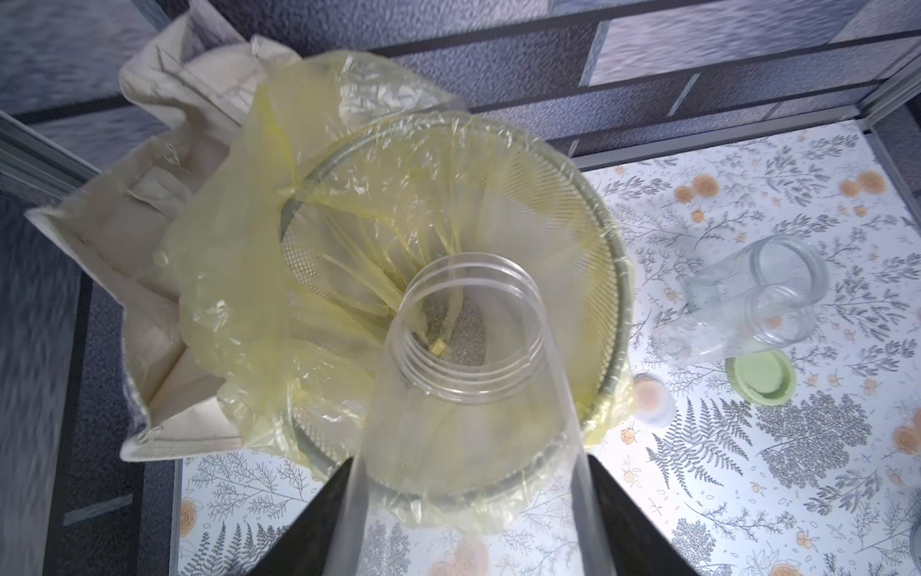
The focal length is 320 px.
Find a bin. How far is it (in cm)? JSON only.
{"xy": [611, 248], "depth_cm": 20.5}
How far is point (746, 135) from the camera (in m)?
0.56
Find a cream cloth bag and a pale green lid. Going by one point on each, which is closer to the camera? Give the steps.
Cream cloth bag: at (123, 248), depth ~ 24.3 cm
Pale green lid: at (761, 373), depth ~ 43.3 cm
Compare the depths: 24.3 < 43.3
Closer: cream cloth bag
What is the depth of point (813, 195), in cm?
51.1
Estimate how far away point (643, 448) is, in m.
0.42
